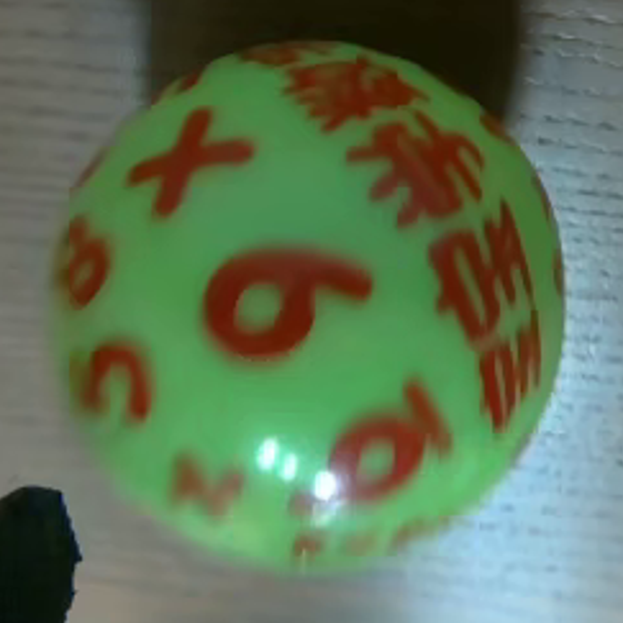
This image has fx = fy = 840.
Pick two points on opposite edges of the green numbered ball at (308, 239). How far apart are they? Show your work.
Actual span ~ 5.7 cm
Endpoints: (308, 44), (308, 567)
Span in pixels = 567 - 44 = 523 px
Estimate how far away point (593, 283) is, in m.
0.15
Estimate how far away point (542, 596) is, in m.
0.20
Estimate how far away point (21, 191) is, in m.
0.14
